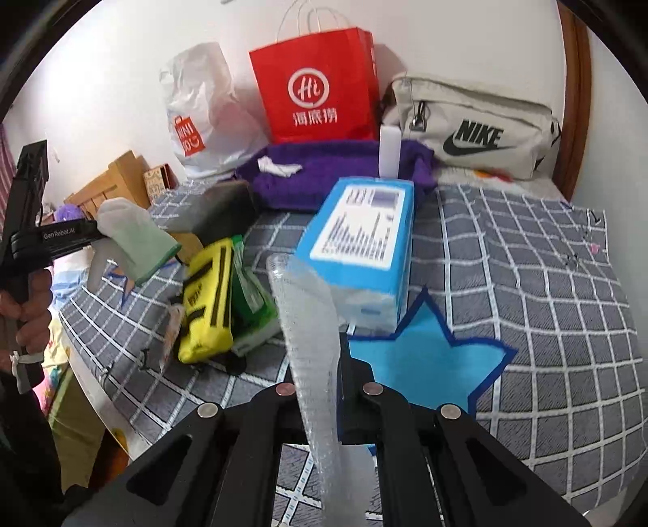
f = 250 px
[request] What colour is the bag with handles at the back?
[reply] The bag with handles is red with white markings.
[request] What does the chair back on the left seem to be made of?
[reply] Wood
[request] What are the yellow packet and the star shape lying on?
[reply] A grey and white checked cloth
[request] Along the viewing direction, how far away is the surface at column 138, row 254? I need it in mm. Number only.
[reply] 191
